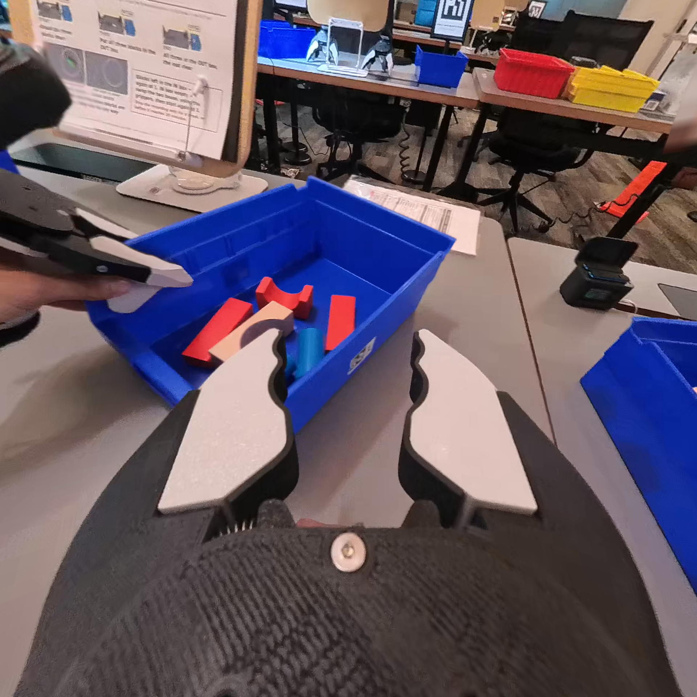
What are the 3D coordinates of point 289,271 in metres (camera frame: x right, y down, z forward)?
(-0.083, -0.109, 0.412)

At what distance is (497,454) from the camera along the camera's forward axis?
71 mm

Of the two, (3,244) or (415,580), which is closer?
(415,580)

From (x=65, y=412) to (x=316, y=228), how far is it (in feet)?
1.13

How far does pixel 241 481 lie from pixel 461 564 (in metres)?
0.05

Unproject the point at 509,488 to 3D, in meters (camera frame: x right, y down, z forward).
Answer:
(0.035, 0.031, 0.064)

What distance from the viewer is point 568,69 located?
3.901 feet

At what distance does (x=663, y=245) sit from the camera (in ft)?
7.24

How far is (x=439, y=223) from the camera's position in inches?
21.67

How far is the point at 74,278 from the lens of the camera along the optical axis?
21.7 cm

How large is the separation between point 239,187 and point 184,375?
1.405 ft

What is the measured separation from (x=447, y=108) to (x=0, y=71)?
76.81 inches

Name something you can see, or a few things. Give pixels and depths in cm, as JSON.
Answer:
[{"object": "grey worktop", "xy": [471, 339], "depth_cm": 36.8}]

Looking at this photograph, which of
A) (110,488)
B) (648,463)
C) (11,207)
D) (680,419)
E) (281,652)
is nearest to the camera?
(281,652)

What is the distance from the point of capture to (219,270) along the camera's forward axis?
0.33 metres

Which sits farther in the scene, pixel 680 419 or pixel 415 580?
pixel 680 419

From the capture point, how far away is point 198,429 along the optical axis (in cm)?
7.8

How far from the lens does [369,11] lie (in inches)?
48.51
